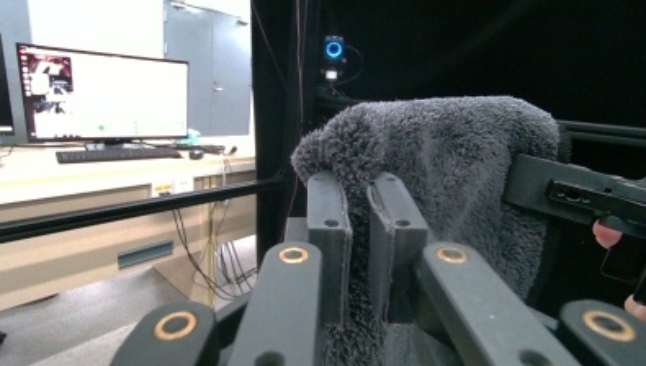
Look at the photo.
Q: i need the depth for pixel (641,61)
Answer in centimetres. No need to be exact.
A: Around 81 cm.
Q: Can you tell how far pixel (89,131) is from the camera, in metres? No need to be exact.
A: Around 1.45 m.
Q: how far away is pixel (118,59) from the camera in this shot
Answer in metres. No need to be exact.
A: Around 1.46 m.
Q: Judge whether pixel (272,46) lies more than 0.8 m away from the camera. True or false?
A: True.
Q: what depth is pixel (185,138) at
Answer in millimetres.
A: Around 1729 mm.
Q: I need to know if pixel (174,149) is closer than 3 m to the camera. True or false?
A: True.
